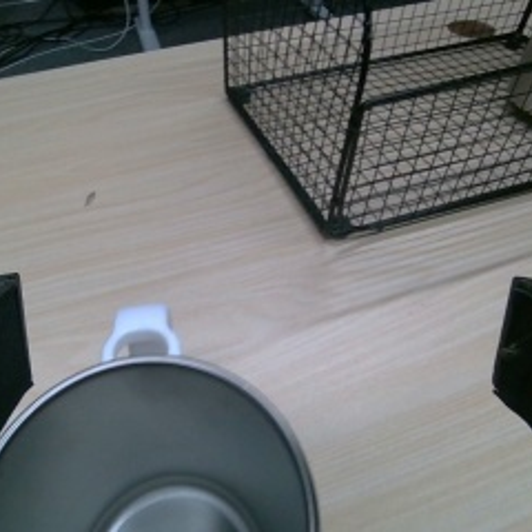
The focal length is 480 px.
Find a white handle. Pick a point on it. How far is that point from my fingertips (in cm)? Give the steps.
Where the fingertips would meet: at (258, 298), depth ≈ 11.4 cm
White handle: at (142, 333), depth ≈ 16.5 cm
Ahead = object depth − fingertip depth = 16.5 − 11.4 = 5.1 cm
Right of the fingertips ≈ -3.5 cm
Down from the fingertips ≈ 1.5 cm
Distance = √(ahead² + right² + down²) = √(5.1² + (-3.5)² + 1.5²) = 6.4 cm
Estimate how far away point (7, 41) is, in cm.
197.8
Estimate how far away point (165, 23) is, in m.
2.047
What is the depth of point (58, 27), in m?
2.050
